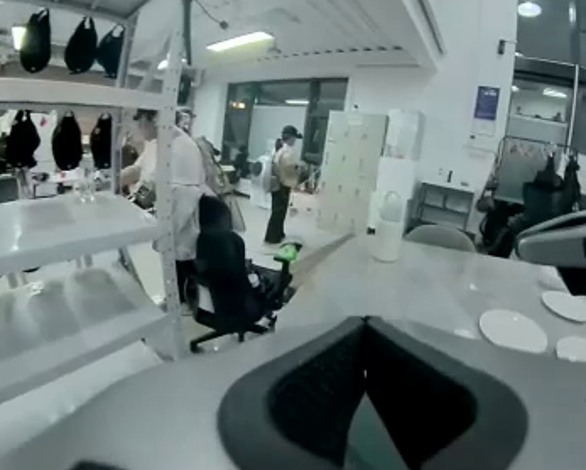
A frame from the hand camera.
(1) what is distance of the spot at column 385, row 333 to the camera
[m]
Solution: 0.1 m.
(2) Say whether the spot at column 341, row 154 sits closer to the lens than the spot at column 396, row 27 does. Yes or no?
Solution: No.
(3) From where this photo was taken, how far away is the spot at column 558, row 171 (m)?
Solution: 1.9 m.
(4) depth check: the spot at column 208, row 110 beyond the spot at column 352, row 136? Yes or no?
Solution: Yes.
